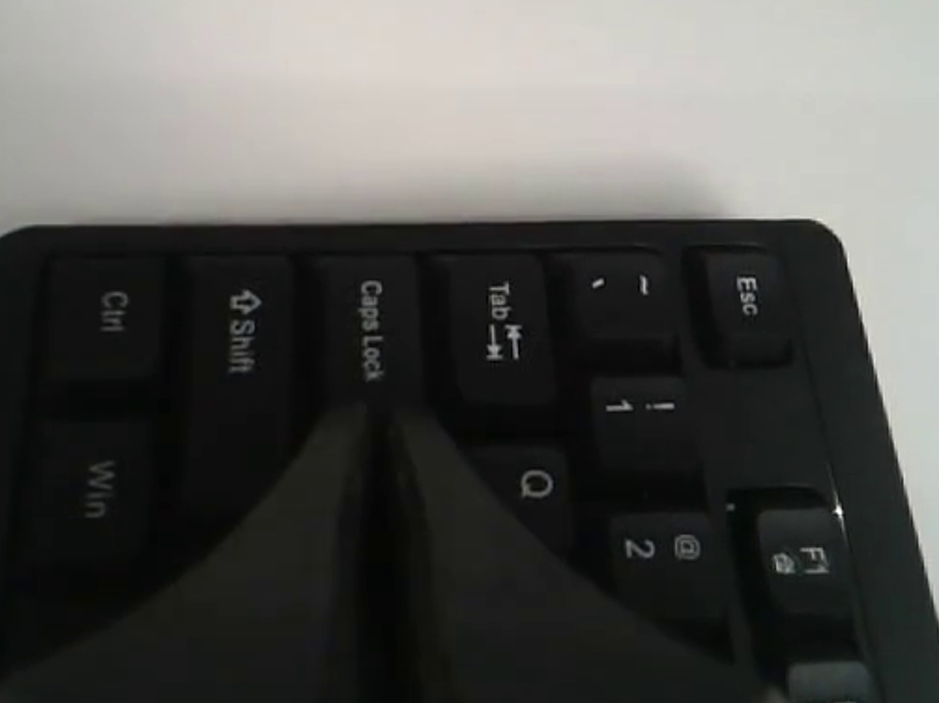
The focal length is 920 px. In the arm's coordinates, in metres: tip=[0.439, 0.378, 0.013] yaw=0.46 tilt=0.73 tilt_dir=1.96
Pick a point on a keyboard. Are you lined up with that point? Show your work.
Keyboard: pixel (655, 387)
Spot straight below the gripper: (362, 527)
Error right in the picture ≈ 0.039 m
Error up in the picture ≈ 0.018 m
Picture right, in the arm's axes = (cos(yaw), sin(yaw)) = (cos(0.46), sin(0.46)) = (0.896, 0.444)
Picture up, in the arm's axes = (-sin(yaw), cos(yaw)) = (-0.444, 0.896)
Move = error right * picture right + error up * picture up = 0.039 * (0.896, 0.444) + 0.018 * (-0.444, 0.896) = (0.027, 0.033) m
Goal = tip + move = (0.439, 0.378) + (0.027, 0.033) = (0.466, 0.411) m
Length of the move = sqrt(0.027^2 + 0.033^2) = 0.043 m
Lined up (within 0.02 m)? 0.043 >= 0.02, so no
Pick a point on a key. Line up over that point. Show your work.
Key: pixel (101, 301)
Spot straight below the gripper: (362, 527)
Error right in the picture ≈ -0.040 m
Error up in the picture ≈ 0.029 m
Picture right, in the arm's axes = (cos(yaw), sin(yaw)) = (cos(0.46), sin(0.46)) = (0.896, 0.444)
Picture up, in the arm's axes = (-sin(yaw), cos(yaw)) = (-0.444, 0.896)
Move = error right * picture right + error up * picture up = -0.040 * (0.896, 0.444) + 0.029 * (-0.444, 0.896) = (-0.049, 0.008) m
Goal = tip + move = (0.439, 0.378) + (-0.049, 0.008) = (0.390, 0.386) m
Length of the move = sqrt((-0.049)^2 + 0.008^2) = 0.050 m
Already lined up (within 0.02 m)? 0.050 >= 0.02, so no
